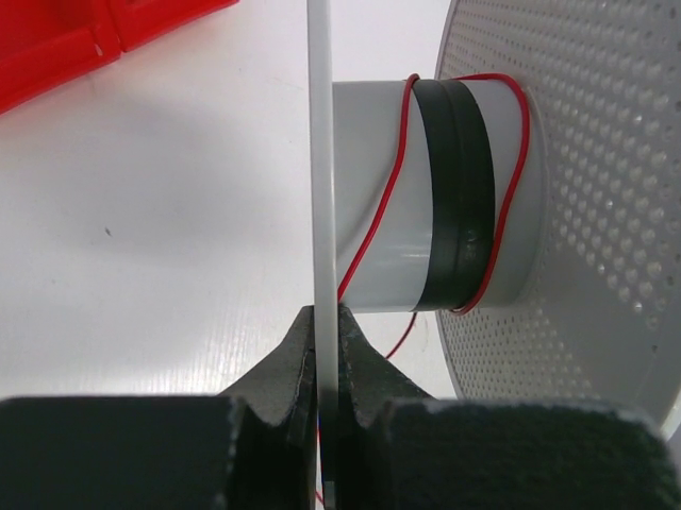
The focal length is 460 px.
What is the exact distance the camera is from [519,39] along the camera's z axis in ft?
0.472

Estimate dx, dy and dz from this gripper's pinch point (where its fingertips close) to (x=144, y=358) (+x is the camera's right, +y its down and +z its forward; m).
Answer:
(-0.146, 0.057, 0.198)

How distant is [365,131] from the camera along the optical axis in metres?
0.136

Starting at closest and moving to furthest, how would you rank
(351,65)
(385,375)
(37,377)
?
(385,375)
(37,377)
(351,65)

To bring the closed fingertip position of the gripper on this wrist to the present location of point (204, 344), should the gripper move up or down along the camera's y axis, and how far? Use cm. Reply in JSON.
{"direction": "down", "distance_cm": 5.2}

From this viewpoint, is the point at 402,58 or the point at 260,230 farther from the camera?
the point at 402,58

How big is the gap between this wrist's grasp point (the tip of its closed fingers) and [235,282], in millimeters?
260

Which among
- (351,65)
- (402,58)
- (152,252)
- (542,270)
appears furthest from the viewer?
(402,58)

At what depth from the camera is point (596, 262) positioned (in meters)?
0.109

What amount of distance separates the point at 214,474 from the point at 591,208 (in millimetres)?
110

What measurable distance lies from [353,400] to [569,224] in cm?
7.9

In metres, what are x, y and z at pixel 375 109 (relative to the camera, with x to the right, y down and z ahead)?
(0.010, -0.044, 0.140)

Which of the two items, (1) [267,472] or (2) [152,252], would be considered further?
(2) [152,252]

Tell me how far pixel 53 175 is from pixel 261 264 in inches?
6.80

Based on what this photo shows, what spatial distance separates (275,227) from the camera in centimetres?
42.2

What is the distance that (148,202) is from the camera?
14.37 inches

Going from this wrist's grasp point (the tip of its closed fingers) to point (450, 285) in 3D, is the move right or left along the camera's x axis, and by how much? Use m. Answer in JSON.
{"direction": "right", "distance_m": 0.038}

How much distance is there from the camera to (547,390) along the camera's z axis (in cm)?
13.1

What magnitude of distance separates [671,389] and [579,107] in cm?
6.9

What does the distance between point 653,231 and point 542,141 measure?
0.047 m

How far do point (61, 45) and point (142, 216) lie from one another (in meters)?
0.129

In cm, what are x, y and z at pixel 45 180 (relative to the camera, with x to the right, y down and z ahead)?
(-21.5, -5.4, 32.8)

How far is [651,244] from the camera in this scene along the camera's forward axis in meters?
0.094

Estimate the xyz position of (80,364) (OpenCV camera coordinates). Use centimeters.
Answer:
(-18.8, 7.9, 32.4)

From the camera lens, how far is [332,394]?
0.086m

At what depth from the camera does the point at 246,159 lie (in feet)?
1.367
